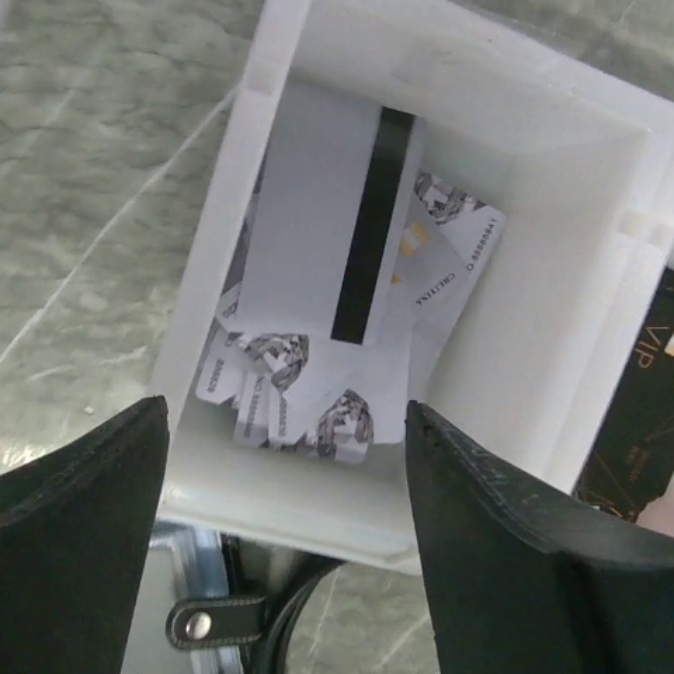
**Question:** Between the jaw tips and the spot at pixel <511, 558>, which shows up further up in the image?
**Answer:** the jaw tips

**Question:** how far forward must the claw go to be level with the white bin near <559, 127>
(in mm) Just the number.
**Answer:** 93

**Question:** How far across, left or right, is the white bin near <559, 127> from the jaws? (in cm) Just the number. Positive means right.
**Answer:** 8

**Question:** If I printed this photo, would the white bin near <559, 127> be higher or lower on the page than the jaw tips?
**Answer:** higher

